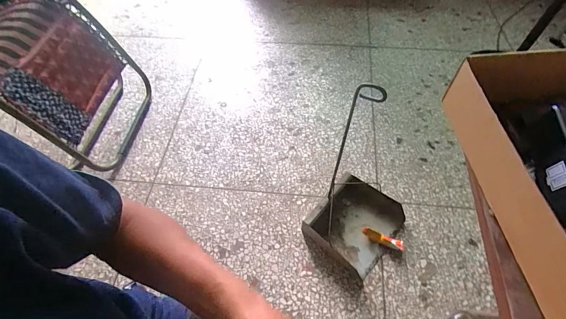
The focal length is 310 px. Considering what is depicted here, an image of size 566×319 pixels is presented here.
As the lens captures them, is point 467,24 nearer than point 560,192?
No

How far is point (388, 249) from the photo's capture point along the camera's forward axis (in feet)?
3.348

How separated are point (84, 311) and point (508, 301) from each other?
1.383ft

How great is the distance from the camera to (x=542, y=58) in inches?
17.05

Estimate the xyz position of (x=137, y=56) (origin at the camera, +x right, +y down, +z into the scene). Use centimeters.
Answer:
(-74.1, -52.2, 159.9)

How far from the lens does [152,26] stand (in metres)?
1.707

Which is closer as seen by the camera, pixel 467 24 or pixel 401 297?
pixel 401 297

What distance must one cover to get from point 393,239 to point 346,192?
0.705 ft

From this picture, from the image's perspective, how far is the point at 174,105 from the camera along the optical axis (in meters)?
1.413

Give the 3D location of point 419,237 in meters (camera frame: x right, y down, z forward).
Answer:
(0.462, 0.264, 1.060)

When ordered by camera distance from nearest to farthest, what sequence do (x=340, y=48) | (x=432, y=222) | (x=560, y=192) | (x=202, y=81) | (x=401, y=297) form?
(x=560, y=192)
(x=401, y=297)
(x=432, y=222)
(x=202, y=81)
(x=340, y=48)

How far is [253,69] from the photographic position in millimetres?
1592

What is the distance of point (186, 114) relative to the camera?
1.380m

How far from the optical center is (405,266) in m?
1.002

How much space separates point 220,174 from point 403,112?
0.870 m

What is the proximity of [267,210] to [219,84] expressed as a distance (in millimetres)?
696

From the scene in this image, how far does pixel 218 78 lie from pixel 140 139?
1.506 feet

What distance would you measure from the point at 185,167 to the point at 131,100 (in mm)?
472

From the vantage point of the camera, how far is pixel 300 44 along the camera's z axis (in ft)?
5.557

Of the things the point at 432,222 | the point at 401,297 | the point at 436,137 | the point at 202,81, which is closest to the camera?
the point at 401,297

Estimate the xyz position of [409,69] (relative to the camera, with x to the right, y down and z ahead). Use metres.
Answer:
(0.645, -0.459, 1.597)

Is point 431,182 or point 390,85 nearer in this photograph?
point 431,182

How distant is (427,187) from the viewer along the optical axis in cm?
117.6
